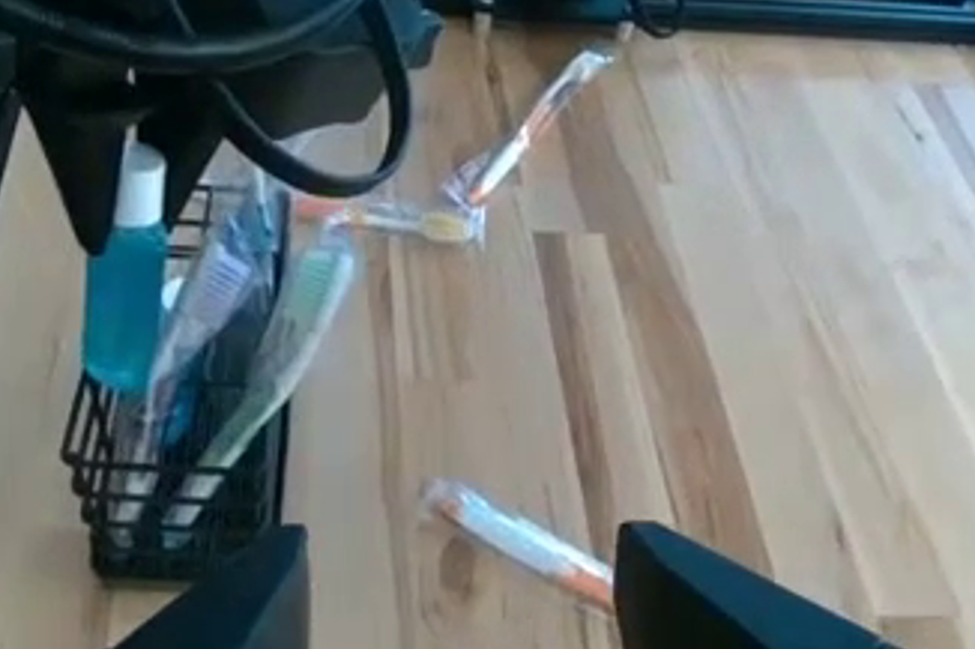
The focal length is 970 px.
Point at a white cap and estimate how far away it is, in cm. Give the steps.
Position in the image: (145, 168)
Opposite edges: (139, 142), (139, 225)
Apparent span = 225 - 142 = 83 px
True span: about 2.7 cm
Distance = focal length * true span / apparent span = 970 * 2.7 / 83 = 31.6 cm
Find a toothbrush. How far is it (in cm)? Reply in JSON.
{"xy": [318, 285], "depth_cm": 31.2}
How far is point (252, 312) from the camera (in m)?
0.41
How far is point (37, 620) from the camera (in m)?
0.42
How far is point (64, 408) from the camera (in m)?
0.48
